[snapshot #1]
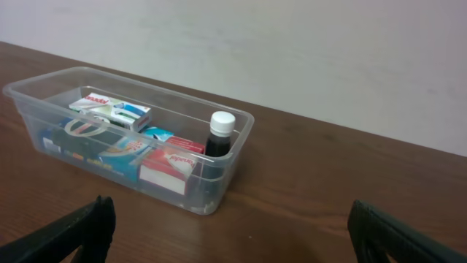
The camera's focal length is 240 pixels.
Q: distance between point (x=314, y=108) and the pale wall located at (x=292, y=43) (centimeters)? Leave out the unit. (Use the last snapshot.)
16.4

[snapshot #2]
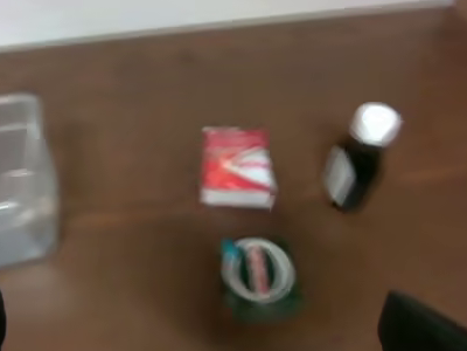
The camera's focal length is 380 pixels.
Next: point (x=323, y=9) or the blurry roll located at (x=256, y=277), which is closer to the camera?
blurry roll located at (x=256, y=277)

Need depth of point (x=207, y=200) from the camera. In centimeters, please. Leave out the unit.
38.4

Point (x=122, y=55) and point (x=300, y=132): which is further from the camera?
point (x=122, y=55)

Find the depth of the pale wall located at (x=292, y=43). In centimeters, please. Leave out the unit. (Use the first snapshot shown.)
52.9

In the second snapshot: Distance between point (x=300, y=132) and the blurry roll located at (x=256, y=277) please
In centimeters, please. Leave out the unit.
21.5

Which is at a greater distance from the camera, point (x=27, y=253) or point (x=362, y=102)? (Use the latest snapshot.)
point (x=362, y=102)

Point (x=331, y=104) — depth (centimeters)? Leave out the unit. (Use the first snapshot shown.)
56.7

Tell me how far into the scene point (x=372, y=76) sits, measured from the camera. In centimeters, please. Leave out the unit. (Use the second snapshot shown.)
54.9

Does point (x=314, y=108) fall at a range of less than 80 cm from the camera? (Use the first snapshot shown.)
yes

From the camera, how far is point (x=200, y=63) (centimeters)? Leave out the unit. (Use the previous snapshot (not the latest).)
61.1

